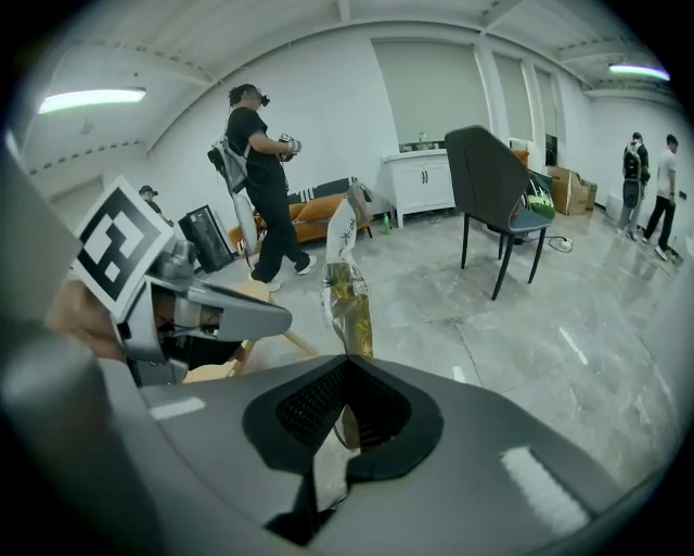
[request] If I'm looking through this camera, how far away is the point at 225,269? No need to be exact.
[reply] 224 cm
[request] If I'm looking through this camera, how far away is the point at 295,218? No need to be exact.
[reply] 174 cm
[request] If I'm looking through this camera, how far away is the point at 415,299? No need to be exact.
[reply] 89 cm
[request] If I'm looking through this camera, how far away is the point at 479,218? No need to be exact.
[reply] 63 cm
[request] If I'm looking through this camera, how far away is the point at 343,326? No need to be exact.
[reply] 12 cm
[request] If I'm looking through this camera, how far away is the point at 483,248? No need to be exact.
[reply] 110 cm
